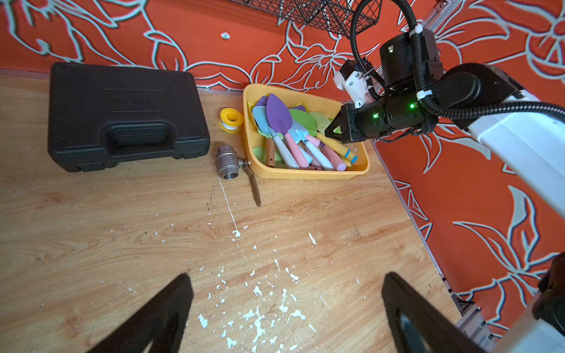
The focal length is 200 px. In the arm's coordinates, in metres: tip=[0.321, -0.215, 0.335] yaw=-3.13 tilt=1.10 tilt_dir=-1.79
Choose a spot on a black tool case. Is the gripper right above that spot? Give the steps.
Black tool case: pixel (124, 114)
Where the gripper would land: (211, 302)
Offset right in the image ≈ -0.209 m
Offset up in the image ≈ 0.265 m
Image right, in the arm's axes = (cos(yaw), sin(yaw)) = (cos(-3.13), sin(-3.13)) = (-1.000, -0.012)
Image up, in the arm's axes = (-sin(yaw), cos(yaw)) = (0.012, -1.000)
Move = offset right × image right + offset up × image up = -0.209 × (-1.000, -0.012) + 0.265 × (0.012, -1.000) = (0.212, -0.262) m
New position = tip + move = (0.321, -0.215) + (0.212, -0.262) = (0.533, -0.477) m
Length of the move = √(0.212² + (-0.262)²) = 0.337 m
Lined up (within 0.02 m)? 0.337 ≥ 0.02, so no
